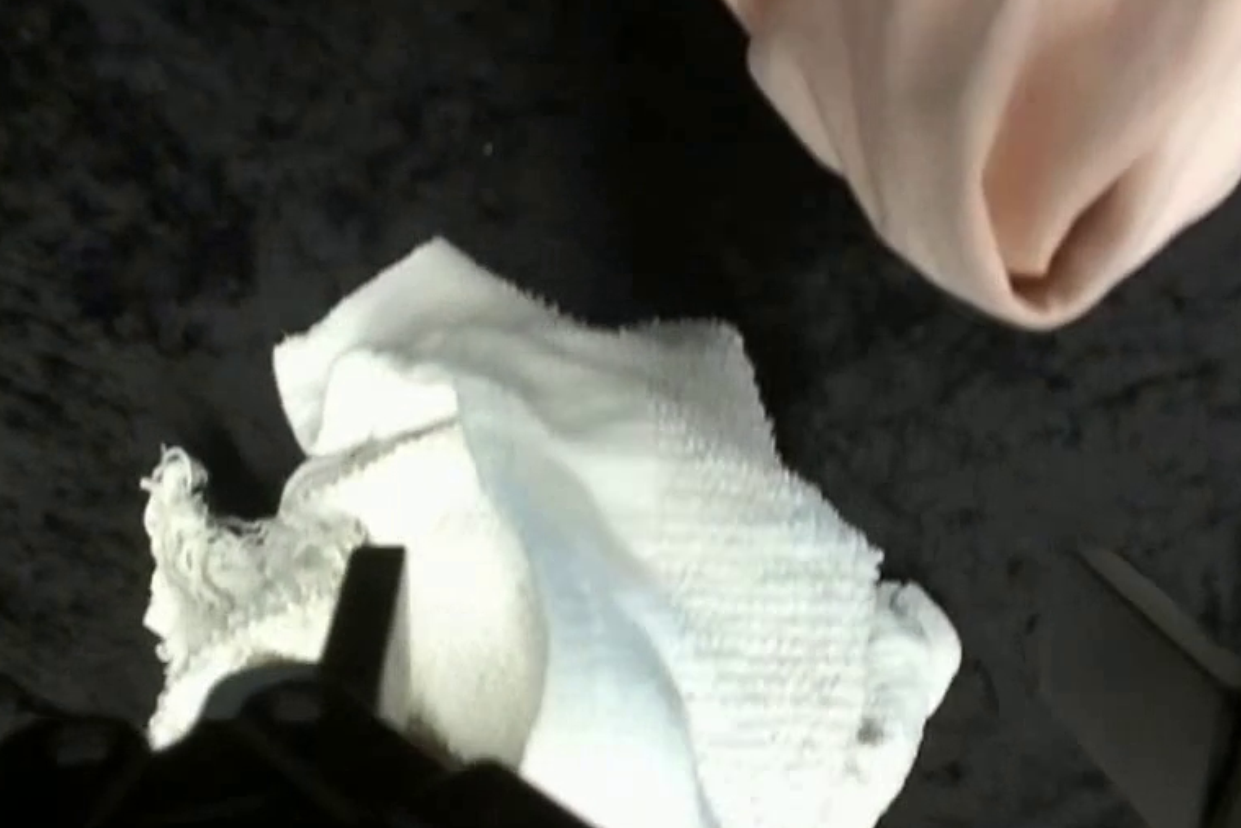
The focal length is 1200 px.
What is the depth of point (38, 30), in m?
0.324
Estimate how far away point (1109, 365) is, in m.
0.345
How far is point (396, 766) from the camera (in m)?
0.103
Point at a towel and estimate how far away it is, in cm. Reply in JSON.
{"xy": [556, 485], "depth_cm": 29.0}
